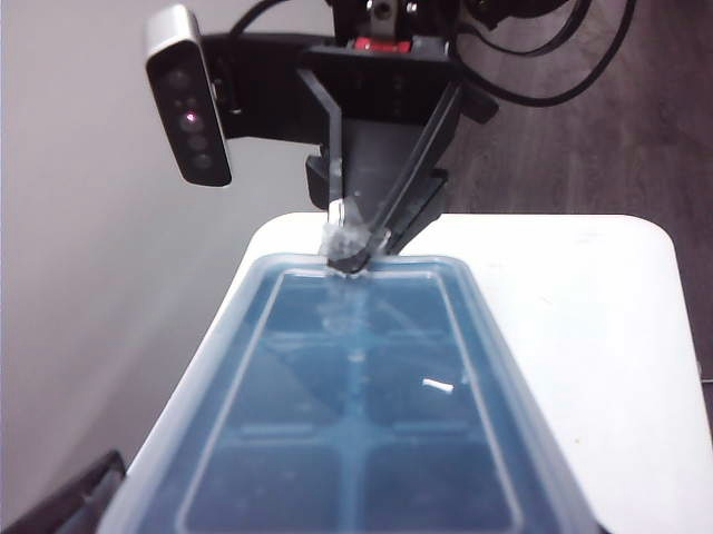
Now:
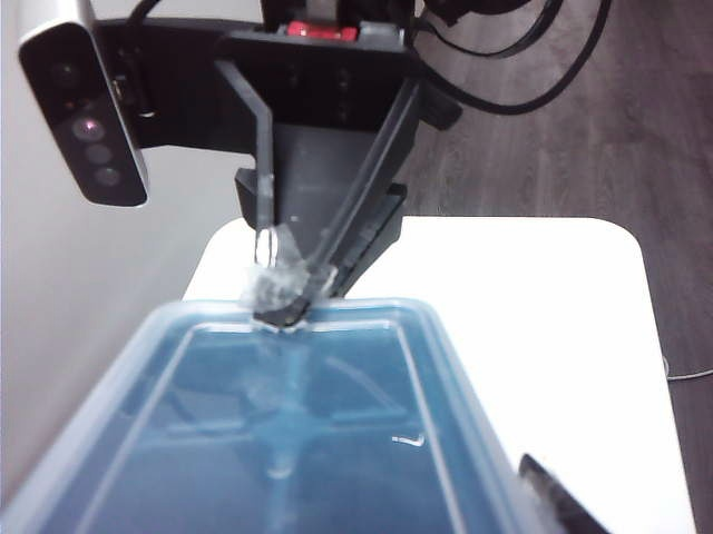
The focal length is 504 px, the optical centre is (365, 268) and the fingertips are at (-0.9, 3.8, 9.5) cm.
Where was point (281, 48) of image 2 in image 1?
[350, 59]
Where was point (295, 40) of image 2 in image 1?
[361, 53]
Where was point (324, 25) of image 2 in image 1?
[384, 39]
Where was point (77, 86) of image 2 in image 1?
[186, 89]
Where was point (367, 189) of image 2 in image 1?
[415, 171]
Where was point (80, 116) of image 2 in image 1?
[186, 112]
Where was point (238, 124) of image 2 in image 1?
[311, 119]
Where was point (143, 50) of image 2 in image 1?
[237, 59]
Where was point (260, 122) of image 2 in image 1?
[332, 118]
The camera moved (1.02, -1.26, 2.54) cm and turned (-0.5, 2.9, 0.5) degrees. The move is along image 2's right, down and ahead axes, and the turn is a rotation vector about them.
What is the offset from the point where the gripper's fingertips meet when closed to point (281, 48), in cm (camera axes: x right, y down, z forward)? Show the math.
Match in image 1: (350, 59)
Lens distortion: small
With the camera's turn undone = (350, 59) rotated by (0.5, -2.9, -0.5) degrees = (322, 53)
Parallax in x = 322 - 281 = 41 px
Pixels from centre = 322 - 365 = -43 px
Depth = (focal length * move right - pixels from centre * move ahead) / parallax = (504 * 1.02 - (-43) * 2.54) / 41 = (514.08 - (-109.22)) / 41 = 623.3 / 41 = 15.2 cm
Right of the camera = (x - centre x) * depth / focal length = (281 - 365) * 15.2 / 504 = -2.5 cm
Down from the camera = (y - centre y) * depth / focal length = (48 - 268) * 15.2 / 504 = -6.6 cm
From the fingertips = (right, down, depth) - fingertips = (-2.5, -6.6, 15.2) - (-0.9, 3.8, 9.5) = (-1.6, -10.4, 5.7) cm
Between the fingers? no
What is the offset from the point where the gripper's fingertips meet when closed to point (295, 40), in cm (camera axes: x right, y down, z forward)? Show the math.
Match in image 1: (361, 53)
Lens distortion: small
With the camera's turn undone = (361, 53) rotated by (0.5, -2.9, -0.5) degrees = (333, 48)
Parallax in x = 333 - 295 = 38 px
Pixels from centre = 333 - 365 = -32 px
Depth = (focal length * move right - pixels from centre * move ahead) / parallax = (504 * 1.02 - (-32) * 2.54) / 38 = (514.08 - (-81.28)) / 38 = 595.36 / 38 = 15.7 cm
Right of the camera = (x - centre x) * depth / focal length = (295 - 365) * 15.7 / 504 = -2.2 cm
Down from the camera = (y - centre y) * depth / focal length = (40 - 268) * 15.7 / 504 = -7.1 cm
From the fingertips = (right, down, depth) - fingertips = (-2.2, -7.1, 15.7) - (-0.9, 3.8, 9.5) = (-1.3, -10.9, 6.2) cm
Between the fingers? no
